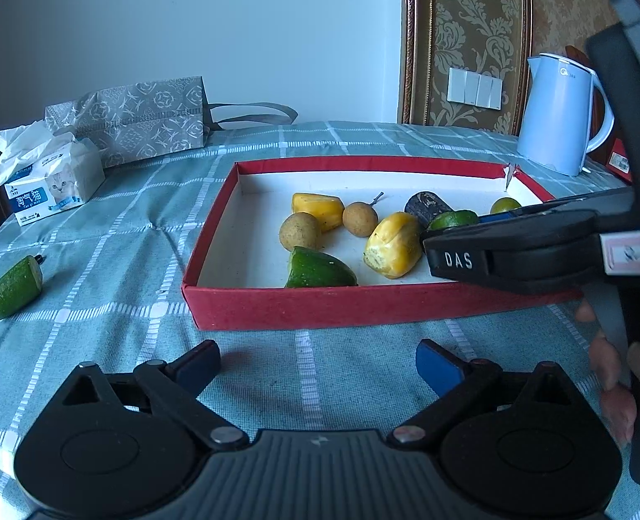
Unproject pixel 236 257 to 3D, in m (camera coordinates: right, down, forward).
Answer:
(-0.060, -0.002, 0.218)

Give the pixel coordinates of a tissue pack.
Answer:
(52, 187)

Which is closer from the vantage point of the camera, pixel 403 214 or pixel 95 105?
pixel 403 214

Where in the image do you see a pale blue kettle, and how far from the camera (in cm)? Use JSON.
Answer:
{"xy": [559, 116], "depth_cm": 40.5}

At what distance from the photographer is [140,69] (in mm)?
542

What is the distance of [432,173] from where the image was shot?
0.310 metres

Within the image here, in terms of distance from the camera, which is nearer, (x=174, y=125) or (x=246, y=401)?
(x=246, y=401)

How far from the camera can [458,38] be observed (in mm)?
555

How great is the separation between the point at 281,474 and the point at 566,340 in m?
0.202

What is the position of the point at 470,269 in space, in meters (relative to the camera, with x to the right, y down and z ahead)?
(0.057, 0.003, 0.109)

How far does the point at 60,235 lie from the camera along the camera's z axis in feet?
0.823

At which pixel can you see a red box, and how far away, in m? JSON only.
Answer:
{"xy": [322, 310], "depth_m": 0.154}

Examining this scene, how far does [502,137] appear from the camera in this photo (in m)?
0.598

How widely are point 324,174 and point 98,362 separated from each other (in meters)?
0.254

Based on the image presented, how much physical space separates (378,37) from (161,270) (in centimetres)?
68.9

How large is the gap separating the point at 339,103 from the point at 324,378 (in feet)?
2.221

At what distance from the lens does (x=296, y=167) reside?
29.9 centimetres

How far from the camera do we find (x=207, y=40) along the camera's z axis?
1.768 ft

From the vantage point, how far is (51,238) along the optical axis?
0.248 meters

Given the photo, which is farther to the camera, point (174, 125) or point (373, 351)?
point (174, 125)

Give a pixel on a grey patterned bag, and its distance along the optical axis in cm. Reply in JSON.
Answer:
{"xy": [135, 116], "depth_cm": 38.2}
